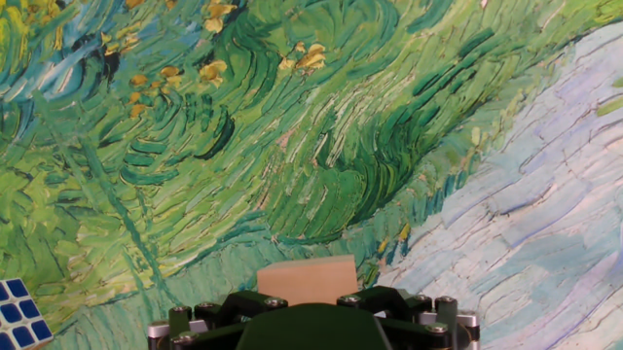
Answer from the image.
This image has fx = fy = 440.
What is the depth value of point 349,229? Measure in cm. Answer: ~33 cm
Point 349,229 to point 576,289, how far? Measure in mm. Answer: ~162 mm
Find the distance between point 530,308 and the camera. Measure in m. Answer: ~0.31 m
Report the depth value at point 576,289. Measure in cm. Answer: ~31 cm
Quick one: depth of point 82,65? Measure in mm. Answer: ~355 mm
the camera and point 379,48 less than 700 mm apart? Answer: Yes
